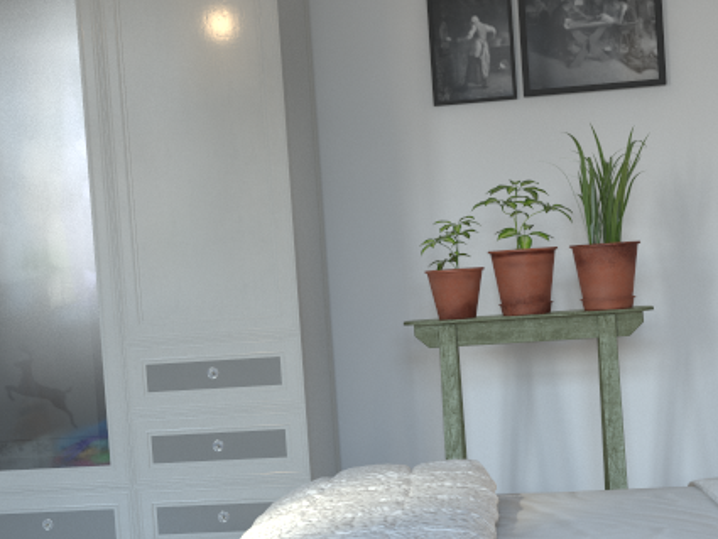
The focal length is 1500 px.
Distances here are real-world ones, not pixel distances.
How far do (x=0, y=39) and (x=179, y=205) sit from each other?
10.9 feet

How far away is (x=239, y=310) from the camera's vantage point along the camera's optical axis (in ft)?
12.8

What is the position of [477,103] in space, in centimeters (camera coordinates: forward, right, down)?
(456, 35, -50)

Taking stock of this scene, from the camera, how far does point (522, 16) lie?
14.8 feet

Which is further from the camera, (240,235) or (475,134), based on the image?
(475,134)

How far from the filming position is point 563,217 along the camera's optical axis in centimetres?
454

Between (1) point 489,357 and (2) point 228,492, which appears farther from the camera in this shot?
(1) point 489,357

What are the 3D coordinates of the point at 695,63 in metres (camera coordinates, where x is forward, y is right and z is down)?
(4.49, 0.99, -0.60)

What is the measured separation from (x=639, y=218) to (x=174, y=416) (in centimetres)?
154

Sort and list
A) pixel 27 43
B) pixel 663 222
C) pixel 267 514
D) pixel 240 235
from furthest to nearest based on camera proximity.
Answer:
pixel 27 43
pixel 663 222
pixel 240 235
pixel 267 514

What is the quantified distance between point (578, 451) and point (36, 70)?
3.33 meters

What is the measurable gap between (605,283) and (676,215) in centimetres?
61

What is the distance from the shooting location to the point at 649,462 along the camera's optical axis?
453 cm

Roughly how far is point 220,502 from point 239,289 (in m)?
0.56

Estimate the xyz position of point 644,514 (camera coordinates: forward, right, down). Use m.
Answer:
(2.24, 0.42, 0.36)

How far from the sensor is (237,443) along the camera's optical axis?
3907 millimetres

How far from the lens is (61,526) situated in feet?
13.0

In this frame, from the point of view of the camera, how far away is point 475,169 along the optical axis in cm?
457

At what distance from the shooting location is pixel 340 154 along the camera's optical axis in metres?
4.61

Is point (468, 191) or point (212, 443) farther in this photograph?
point (468, 191)

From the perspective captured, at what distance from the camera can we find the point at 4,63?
6.77 meters

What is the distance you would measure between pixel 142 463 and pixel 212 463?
187mm

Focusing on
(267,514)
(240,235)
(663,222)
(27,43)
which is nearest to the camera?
(267,514)
